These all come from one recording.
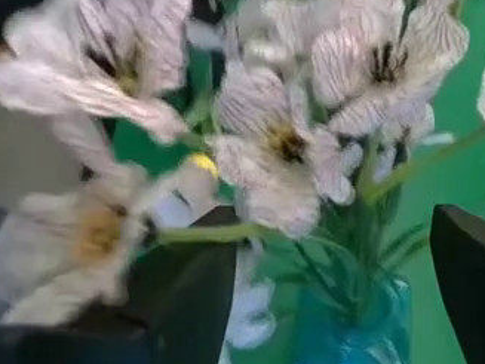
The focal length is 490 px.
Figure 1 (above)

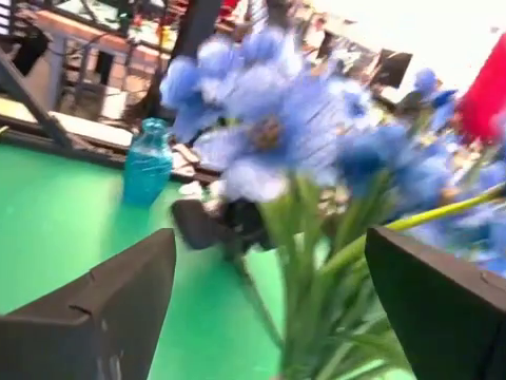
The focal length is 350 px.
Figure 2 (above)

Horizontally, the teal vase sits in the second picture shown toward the left.
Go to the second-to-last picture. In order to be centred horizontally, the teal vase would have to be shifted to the left.
